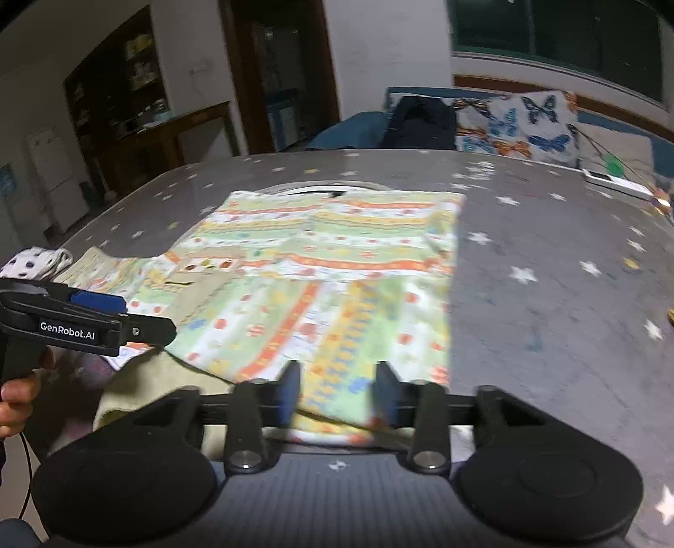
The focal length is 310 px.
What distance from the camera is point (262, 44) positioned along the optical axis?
281.0 cm

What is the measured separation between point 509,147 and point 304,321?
1707 mm

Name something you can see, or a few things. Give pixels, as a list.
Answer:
- spotted cloth [34, 261]

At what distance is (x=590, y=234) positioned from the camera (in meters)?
0.282

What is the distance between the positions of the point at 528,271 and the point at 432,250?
0.309 feet

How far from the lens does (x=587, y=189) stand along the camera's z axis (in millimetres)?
384

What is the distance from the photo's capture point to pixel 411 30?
4.564 feet

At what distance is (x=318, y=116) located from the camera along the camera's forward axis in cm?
338.2

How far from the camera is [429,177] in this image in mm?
438

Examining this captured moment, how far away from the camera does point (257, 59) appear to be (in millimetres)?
2042

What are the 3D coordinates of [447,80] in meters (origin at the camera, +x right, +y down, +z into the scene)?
(0.690, -1.317, 1.539)

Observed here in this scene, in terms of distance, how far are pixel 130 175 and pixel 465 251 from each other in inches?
151.98

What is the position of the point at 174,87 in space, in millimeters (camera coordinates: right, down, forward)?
(-1485, -1862, 2121)

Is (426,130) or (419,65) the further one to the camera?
(419,65)

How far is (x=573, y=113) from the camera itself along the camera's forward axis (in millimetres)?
1149

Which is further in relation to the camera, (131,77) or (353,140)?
(131,77)

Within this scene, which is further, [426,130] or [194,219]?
[426,130]

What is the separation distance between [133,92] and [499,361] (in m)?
3.845
